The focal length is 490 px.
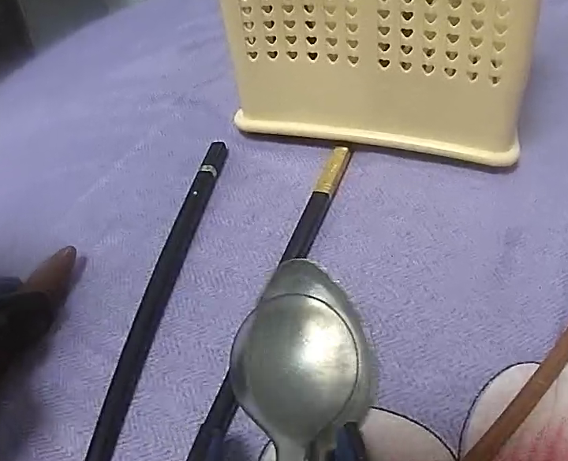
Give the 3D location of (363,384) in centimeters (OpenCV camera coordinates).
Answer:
(2.1, 4.0, 12.1)

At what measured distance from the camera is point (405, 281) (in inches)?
6.30

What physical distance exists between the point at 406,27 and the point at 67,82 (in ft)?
0.867

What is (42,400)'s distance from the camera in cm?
14.2

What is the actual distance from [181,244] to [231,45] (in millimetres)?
93

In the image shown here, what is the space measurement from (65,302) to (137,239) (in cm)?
3.9

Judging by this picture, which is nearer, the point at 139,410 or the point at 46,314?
the point at 139,410

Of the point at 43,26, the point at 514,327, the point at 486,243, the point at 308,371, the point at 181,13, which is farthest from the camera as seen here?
the point at 43,26

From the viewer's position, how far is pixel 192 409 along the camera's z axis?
0.443 feet

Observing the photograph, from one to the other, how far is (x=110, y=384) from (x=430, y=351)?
101 millimetres

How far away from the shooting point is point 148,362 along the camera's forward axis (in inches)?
5.84

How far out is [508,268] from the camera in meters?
0.159

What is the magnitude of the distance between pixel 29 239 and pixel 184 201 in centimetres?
7.6

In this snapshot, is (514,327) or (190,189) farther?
(190,189)

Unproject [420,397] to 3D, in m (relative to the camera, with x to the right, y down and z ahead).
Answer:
(0.040, 0.047, 0.129)

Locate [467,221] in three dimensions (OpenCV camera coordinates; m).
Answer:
(0.070, -0.005, 0.177)

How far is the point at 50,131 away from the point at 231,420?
230mm

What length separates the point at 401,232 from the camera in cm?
17.7

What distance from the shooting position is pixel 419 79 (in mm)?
184

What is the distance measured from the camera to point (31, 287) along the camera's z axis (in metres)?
0.163

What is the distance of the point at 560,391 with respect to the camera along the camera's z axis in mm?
123

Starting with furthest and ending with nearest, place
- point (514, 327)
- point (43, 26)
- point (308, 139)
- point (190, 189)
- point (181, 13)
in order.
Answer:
point (43, 26)
point (181, 13)
point (308, 139)
point (190, 189)
point (514, 327)

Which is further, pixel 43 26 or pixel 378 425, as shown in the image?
pixel 43 26
